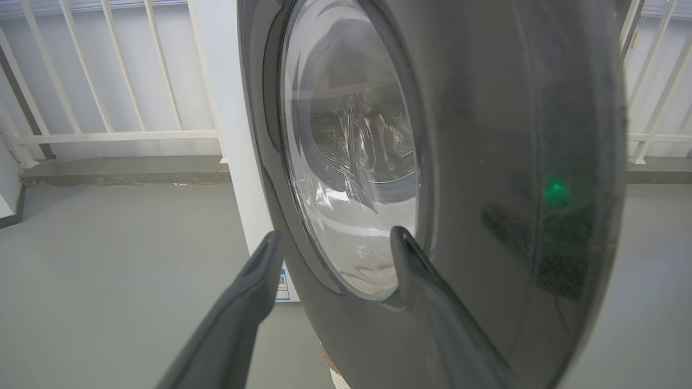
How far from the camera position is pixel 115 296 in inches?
26.91

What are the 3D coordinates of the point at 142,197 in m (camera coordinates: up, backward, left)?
(-0.029, -1.165, 0.891)

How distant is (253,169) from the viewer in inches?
18.54

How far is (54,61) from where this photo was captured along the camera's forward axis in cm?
107.9

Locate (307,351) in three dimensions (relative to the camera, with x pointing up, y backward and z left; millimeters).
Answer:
(-336, -554, 76)

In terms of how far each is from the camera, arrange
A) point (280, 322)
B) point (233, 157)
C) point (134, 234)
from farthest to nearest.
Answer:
1. point (134, 234)
2. point (280, 322)
3. point (233, 157)

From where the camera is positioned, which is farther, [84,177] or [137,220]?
[84,177]

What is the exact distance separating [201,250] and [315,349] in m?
0.504

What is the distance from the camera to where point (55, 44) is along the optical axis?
1.045 m

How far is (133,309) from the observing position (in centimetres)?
64.7

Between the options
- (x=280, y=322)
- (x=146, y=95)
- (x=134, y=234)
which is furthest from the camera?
(x=146, y=95)

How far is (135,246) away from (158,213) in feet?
0.698

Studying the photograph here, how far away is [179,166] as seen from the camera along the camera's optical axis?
4.262 feet

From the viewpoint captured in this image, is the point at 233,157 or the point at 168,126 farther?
the point at 168,126

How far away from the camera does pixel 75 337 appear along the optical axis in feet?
1.904

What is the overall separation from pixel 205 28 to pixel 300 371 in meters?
0.609

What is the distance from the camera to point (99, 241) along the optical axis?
888 mm

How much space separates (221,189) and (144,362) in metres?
0.798

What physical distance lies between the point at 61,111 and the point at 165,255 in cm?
103.3

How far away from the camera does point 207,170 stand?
1.257 metres

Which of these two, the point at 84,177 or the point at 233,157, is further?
the point at 84,177

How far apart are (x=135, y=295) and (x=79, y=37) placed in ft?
3.686

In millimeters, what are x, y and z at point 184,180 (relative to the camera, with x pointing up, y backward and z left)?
(48, -1272, 766)
